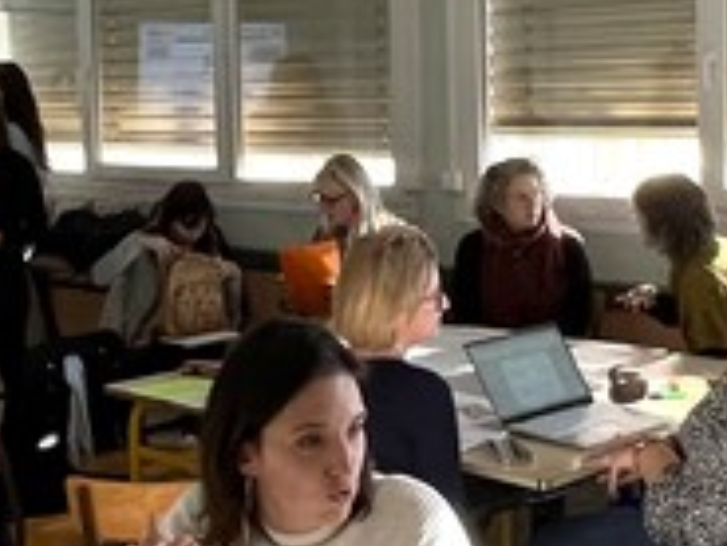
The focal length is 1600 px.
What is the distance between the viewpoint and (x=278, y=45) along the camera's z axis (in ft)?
23.8

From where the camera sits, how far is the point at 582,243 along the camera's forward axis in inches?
234

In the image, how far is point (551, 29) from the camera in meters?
6.36

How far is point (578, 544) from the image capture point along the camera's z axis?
3.63 meters

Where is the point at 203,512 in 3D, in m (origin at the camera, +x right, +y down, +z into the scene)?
(-0.21, 0.31, 2.09)

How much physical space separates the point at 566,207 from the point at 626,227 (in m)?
0.25

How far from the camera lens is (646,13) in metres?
6.11

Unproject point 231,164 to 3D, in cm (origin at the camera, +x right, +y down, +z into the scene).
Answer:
(-62, -51, 750)

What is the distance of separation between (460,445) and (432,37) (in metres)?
3.31

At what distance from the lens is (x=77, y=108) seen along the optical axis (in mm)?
8274

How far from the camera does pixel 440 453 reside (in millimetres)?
3254

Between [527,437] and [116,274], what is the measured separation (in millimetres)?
2378

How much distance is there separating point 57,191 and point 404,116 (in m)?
2.48

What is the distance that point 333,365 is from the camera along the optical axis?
208 centimetres

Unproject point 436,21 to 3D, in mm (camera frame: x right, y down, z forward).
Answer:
(276, -1004, 6619)

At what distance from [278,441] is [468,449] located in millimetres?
1733

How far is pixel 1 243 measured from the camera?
254 inches

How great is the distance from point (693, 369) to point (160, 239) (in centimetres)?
204
